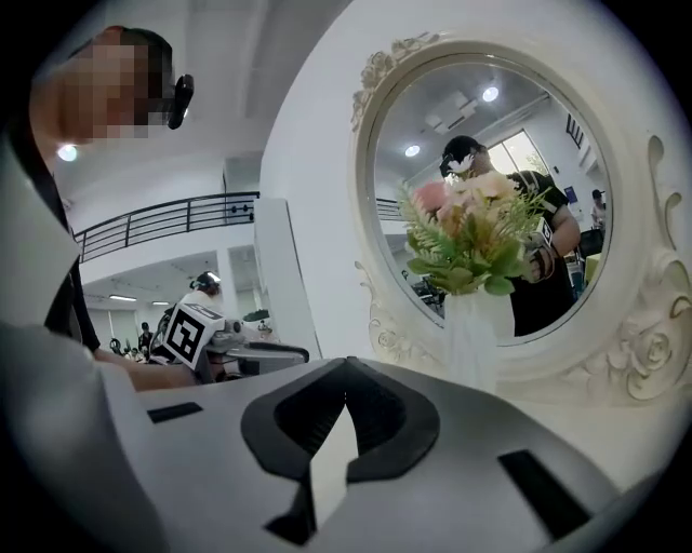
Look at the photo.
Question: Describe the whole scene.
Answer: The view is of a bright indoor space with white walls and an upper level with a dark railing. A person wearing a head-mounted device leans in at the left, and another person is further back near a black-and-white square marker. On the right, a bunch of artificial-looking flowers stands before a decorative mirror that reflects a person in dark clothes.

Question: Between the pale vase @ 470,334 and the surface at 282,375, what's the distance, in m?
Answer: 0.198 m.

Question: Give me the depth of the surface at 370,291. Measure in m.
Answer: 0.440 m.

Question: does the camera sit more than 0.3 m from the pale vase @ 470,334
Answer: No.

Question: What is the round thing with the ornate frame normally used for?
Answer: Seeing your reflection

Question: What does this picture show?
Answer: A wide-angle view from a gripper shows its black jaws holding a thin pale piece, with flowers in a pale vase and an ornate white-framed mirror beyond.

